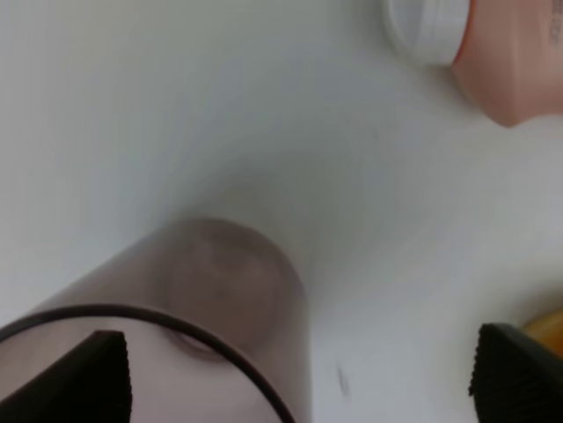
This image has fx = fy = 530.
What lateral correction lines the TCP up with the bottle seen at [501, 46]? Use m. right: 0.054
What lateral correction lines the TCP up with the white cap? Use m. right: 0.035
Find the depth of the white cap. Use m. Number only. 0.146
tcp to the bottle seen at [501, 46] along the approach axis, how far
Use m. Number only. 0.045
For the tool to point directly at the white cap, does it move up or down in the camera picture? up
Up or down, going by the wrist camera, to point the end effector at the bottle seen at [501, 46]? up
